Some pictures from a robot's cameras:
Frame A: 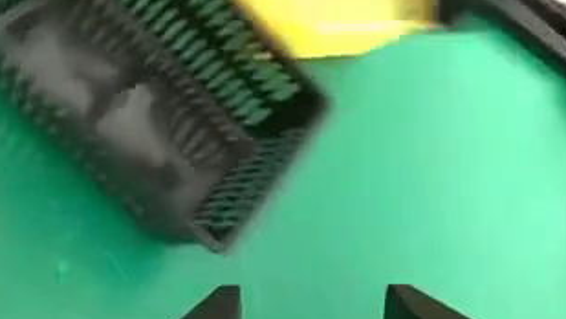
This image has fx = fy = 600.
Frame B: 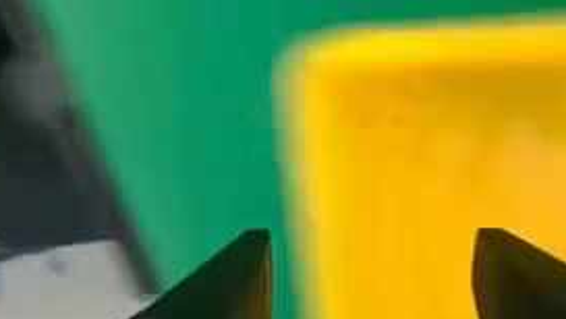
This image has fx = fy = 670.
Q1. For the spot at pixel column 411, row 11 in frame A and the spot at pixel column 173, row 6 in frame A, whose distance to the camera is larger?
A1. The spot at pixel column 411, row 11 in frame A.

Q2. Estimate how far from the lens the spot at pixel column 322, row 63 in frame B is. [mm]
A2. 203 mm.

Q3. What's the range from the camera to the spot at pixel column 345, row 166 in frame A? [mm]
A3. 359 mm.

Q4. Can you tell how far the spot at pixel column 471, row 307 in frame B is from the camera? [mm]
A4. 204 mm.

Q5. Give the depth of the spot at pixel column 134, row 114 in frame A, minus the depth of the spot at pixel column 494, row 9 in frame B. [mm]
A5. 107 mm.

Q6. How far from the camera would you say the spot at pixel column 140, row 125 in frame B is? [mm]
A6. 246 mm.

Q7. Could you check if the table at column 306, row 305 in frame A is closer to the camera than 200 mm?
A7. Nope.

